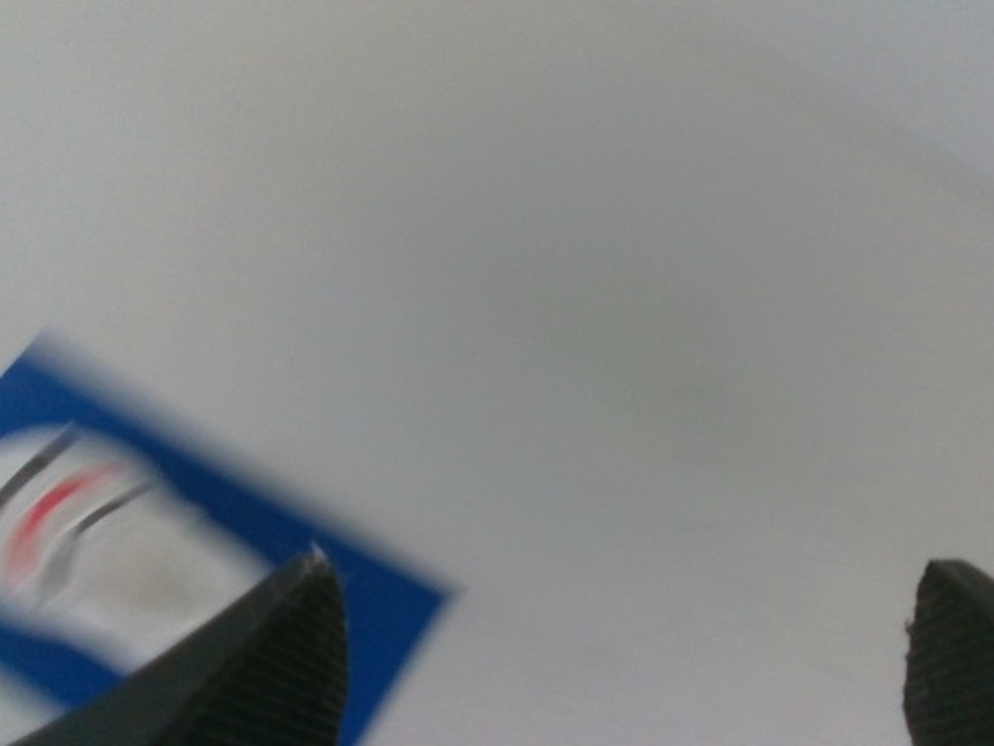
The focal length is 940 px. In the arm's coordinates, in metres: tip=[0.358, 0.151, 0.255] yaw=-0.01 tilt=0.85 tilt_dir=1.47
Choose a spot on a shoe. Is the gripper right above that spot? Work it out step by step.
Shoe: at (73, 546)
Where the gripper would land: below the picture
Gap right in the picture ~ -0.159 m
Gap up in the picture ~ 0.070 m
Picture right, in the arm's axes = (cos(yaw), sin(yaw)) = (cos(-0.01), sin(-0.01)) = (1.000, -0.010)
Picture up, in the arm's axes = (-sin(yaw), cos(yaw)) = (0.010, 1.000)
Move = gap right * picture right + gap up * picture up = -0.159 * (1.000, -0.010) + 0.070 * (0.010, 1.000) = (-0.158, 0.072) m
Target = tip + move = (0.358, 0.151) + (-0.158, 0.072) = (0.200, 0.223) m
Length of the move = sqrt((-0.158)**2 + 0.072**2) = 0.174 m
Lined up (within 0.02 m)? 0.174 >= 0.02, so no
